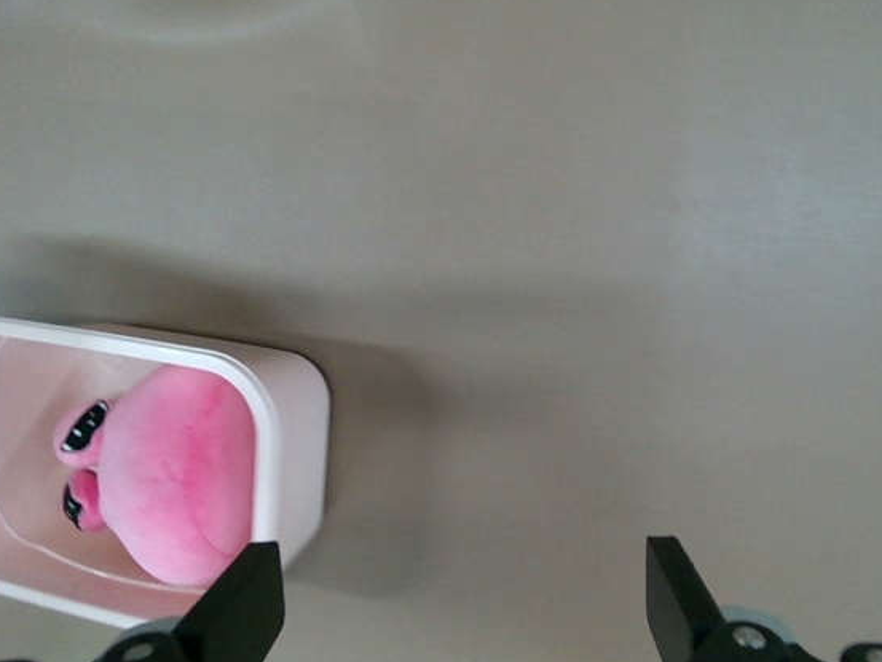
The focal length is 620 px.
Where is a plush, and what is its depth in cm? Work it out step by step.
Location: (160, 458)
Opposite edges: (153, 370), (153, 576)
Apparent size = 576 - 370 = 206 px
Physical size: about 16.4 cm
Distance from the camera = focal length * physical size / apparent size = 620 * 16.4 / 206 = 49.4 cm
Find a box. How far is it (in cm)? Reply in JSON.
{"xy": [50, 369], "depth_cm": 59.6}
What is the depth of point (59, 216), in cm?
62.6
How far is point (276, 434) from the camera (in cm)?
44.2
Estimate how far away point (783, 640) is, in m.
0.10
